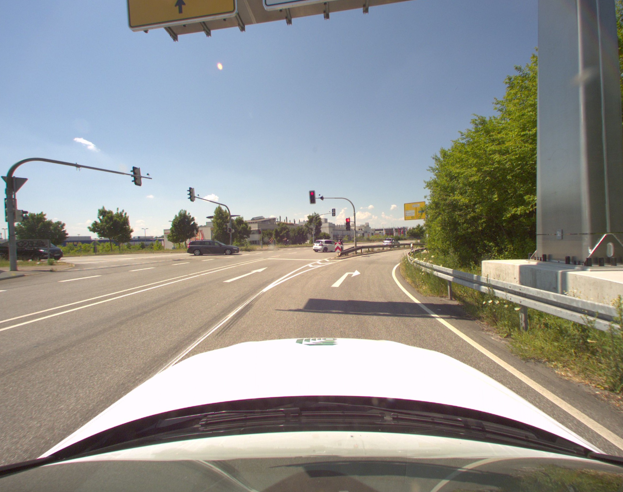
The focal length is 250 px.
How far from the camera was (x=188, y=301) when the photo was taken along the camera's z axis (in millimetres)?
6083

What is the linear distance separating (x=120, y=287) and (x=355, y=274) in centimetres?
865

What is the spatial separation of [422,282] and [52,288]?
1151 cm

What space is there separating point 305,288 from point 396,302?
2.84m

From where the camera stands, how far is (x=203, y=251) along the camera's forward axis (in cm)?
2392

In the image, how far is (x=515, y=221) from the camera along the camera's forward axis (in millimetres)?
9166

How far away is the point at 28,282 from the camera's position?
29.0 feet

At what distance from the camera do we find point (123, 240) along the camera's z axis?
5366 centimetres

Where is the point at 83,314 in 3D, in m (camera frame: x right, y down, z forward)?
(-4.62, 1.36, 5.14)

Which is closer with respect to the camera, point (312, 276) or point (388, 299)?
point (388, 299)

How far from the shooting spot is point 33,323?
4.51 m

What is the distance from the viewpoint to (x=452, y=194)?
10874mm

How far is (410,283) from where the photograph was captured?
9050 millimetres

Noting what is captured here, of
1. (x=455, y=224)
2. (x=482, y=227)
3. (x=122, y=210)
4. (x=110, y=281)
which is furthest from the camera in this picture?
(x=122, y=210)

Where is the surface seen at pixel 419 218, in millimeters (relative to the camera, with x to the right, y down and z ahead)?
(21762, -5543, 50595)

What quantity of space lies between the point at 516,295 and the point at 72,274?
1502cm

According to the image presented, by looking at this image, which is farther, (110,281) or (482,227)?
(482,227)

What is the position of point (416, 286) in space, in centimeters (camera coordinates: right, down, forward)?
(341, 129, 818)

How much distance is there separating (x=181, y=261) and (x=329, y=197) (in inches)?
583

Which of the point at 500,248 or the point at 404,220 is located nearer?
the point at 500,248

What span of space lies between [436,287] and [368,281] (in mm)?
2612

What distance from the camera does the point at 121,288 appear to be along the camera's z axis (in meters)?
7.83

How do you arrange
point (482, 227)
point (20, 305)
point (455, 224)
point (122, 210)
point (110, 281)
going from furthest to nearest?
point (122, 210) → point (455, 224) → point (482, 227) → point (110, 281) → point (20, 305)
